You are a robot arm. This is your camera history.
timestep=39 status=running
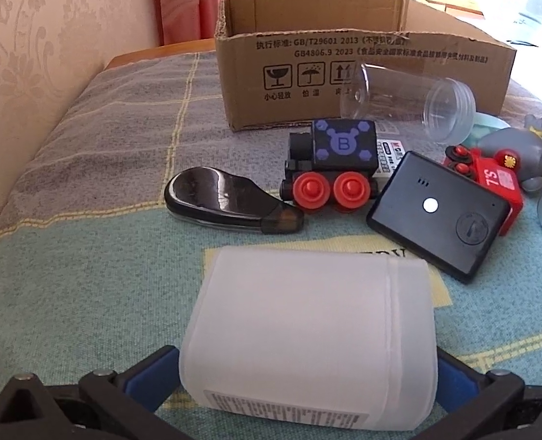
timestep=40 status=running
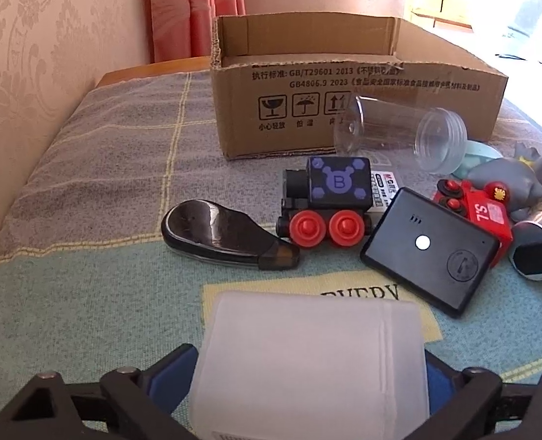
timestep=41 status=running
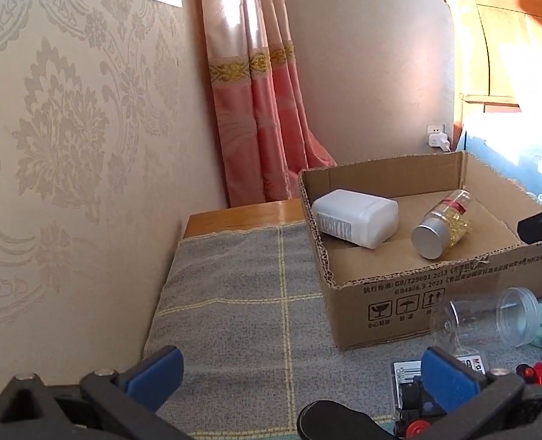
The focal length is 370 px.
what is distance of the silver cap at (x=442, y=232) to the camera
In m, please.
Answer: About 0.338 meters.
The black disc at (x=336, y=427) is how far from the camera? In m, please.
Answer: About 0.227 meters.
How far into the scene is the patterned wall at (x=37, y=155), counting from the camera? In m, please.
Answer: About 0.218 meters.
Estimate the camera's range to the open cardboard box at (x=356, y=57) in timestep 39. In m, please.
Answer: About 0.242 meters.
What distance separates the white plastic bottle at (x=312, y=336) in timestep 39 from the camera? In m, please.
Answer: About 0.112 meters.
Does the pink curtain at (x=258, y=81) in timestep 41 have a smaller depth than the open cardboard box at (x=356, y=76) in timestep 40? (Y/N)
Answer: N.
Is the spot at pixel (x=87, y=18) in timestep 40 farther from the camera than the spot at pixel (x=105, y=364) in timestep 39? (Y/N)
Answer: Y.
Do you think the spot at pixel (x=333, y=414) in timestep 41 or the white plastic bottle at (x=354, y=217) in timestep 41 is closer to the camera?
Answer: The spot at pixel (x=333, y=414) in timestep 41.
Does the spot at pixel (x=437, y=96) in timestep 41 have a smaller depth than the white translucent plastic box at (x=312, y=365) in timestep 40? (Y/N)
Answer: N.
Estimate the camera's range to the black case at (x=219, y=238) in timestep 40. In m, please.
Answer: About 0.205 meters.
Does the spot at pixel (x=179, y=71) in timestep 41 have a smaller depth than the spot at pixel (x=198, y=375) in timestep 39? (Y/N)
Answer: N.
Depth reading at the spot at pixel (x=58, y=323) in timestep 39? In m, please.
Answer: About 0.162 meters.
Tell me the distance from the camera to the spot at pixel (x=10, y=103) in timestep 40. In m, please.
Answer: About 0.256 meters.
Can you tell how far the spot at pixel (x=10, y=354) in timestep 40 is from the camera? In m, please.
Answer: About 0.158 meters.
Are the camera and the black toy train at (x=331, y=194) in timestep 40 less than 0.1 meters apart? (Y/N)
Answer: N.
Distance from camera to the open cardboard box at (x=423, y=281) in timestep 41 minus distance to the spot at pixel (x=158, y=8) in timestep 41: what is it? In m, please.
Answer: About -0.253 meters.
